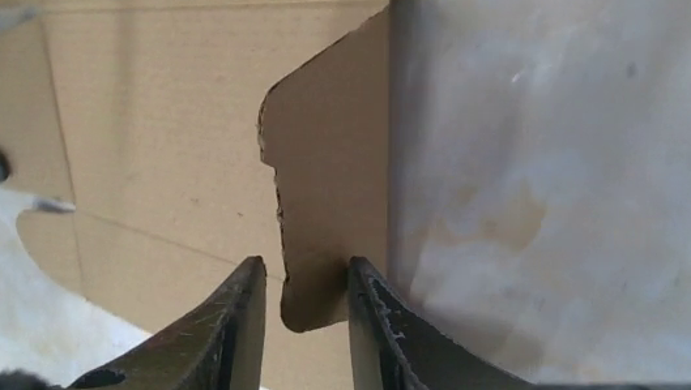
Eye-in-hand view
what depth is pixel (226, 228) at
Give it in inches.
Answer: ~8.4 in.
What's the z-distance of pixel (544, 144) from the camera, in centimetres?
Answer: ~14.5 cm.
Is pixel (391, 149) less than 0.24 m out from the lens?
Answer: Yes.
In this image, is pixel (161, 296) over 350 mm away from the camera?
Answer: No.
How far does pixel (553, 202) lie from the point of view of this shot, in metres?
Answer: ~0.149 m.
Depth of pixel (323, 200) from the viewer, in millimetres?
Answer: ~140 mm.
